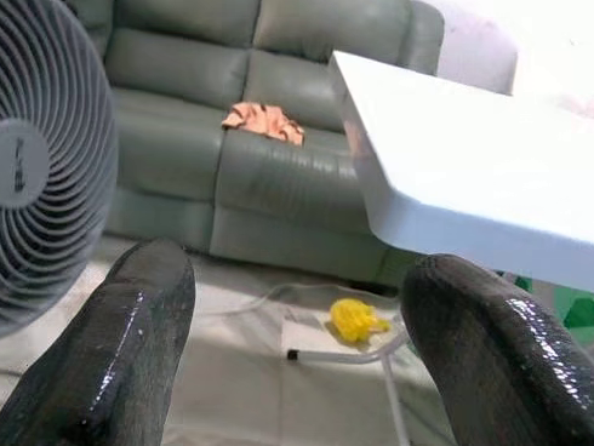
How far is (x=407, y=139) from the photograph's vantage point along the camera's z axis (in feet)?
1.806

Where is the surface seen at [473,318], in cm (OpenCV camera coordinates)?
(2.7, 1.5, 7.7)

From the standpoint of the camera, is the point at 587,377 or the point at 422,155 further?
the point at 422,155

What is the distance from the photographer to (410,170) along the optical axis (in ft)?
1.470

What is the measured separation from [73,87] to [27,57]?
0.143ft

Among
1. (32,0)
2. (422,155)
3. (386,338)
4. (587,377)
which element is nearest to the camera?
(587,377)

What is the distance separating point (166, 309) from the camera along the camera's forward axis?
75mm

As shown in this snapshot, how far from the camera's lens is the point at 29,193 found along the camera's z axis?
0.346 meters

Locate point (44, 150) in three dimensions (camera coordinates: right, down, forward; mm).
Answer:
(-186, -53, 354)

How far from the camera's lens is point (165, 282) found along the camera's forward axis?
3.09 inches

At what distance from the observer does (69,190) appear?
0.393 metres

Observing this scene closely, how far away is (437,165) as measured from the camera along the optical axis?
48.6 centimetres

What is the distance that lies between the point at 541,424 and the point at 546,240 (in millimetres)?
365

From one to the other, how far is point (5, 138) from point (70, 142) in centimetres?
6.2

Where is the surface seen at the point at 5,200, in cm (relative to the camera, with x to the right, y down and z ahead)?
(-20.0, -1.5, 32.7)

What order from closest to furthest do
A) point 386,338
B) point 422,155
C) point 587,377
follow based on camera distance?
point 587,377
point 422,155
point 386,338

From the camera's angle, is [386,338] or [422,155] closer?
[422,155]

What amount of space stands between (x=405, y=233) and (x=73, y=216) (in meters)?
0.269

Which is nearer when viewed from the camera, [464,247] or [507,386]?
[507,386]

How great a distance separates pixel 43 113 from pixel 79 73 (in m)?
0.049

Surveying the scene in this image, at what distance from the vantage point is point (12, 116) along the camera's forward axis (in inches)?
12.95

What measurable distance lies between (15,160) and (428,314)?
1.076 ft

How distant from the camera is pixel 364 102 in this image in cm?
67.3
